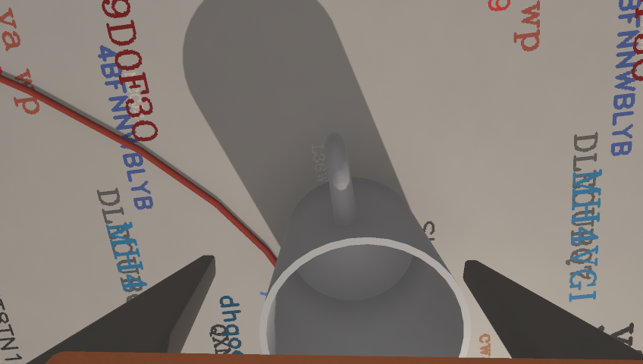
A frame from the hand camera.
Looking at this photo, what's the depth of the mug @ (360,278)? 27 cm
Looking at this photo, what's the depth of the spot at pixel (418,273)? 25 cm
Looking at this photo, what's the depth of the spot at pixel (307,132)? 25 cm
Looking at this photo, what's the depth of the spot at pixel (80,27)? 24 cm
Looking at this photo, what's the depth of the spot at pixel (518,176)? 25 cm
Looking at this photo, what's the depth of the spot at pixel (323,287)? 27 cm
